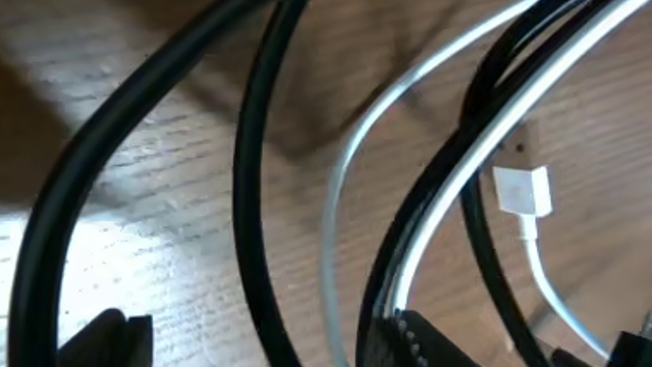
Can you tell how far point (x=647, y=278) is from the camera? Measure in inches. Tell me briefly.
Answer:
The z-distance from the camera to point (x=647, y=278) is 11.1 in.
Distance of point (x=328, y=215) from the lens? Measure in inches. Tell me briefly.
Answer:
The z-distance from the camera to point (x=328, y=215) is 5.5 in.
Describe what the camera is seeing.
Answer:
Several black and white cables curve across a brown wood-grain surface. A small white connector on a thin white cable is on the right, and dark gripper parts show along the bottom edge. Bright light reflects off the surface at the lower left.
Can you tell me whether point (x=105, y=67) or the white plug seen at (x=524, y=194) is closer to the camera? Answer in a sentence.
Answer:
Comparing point (x=105, y=67) and the white plug seen at (x=524, y=194), the smaller distance from the camera belongs to point (x=105, y=67).
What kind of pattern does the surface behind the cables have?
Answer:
Wood grain with fine streaks
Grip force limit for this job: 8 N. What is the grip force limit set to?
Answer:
8 N
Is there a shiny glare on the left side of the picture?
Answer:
Yes, at the lower left
